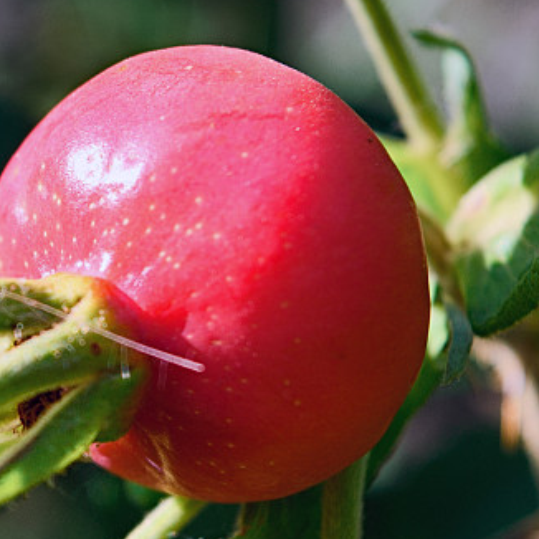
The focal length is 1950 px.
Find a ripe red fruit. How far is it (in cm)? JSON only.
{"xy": [227, 262], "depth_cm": 9.5}
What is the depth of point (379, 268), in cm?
9.6
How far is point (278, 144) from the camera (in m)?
0.096
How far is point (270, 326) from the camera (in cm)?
9.5
